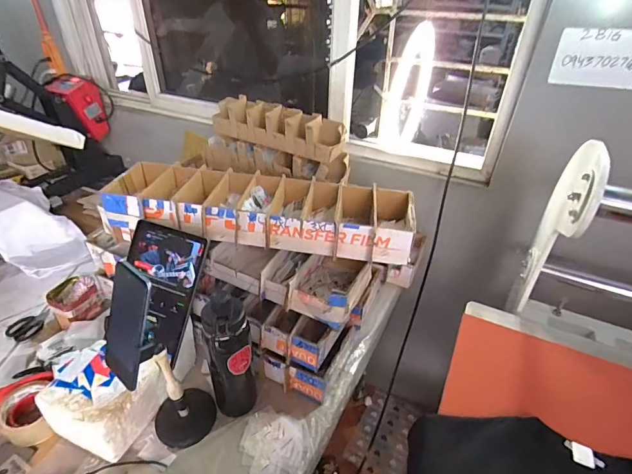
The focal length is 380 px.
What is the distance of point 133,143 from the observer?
1.625 meters

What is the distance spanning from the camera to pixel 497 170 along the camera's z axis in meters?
0.970

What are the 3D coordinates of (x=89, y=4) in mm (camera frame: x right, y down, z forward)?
(-894, -916, 1480)

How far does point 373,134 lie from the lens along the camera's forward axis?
1.209m

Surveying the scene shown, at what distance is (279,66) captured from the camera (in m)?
2.393

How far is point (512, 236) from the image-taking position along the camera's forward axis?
1040 millimetres

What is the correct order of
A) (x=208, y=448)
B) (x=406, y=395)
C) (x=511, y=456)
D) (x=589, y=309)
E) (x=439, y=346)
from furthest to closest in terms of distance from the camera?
(x=406, y=395) → (x=439, y=346) → (x=589, y=309) → (x=208, y=448) → (x=511, y=456)

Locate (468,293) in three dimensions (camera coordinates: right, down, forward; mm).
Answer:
(471, 174, 1165)

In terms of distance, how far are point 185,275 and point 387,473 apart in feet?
3.795

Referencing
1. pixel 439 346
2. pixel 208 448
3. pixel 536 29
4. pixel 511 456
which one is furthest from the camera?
pixel 439 346

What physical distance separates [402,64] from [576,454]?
40.09 inches

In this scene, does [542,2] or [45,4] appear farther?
[45,4]

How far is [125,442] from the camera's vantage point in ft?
2.217

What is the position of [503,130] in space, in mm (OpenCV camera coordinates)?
(455, -259, 913)

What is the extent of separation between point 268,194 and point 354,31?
0.482 meters

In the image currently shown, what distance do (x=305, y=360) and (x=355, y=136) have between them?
0.722 m

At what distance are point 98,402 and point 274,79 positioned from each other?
2217 mm

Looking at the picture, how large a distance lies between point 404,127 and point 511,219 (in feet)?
2.333

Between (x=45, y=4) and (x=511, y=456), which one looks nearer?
(x=511, y=456)

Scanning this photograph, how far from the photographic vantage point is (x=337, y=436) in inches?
60.66

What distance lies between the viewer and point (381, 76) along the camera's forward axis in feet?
3.735

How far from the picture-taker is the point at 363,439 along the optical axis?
4.940ft

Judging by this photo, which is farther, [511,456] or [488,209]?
[488,209]
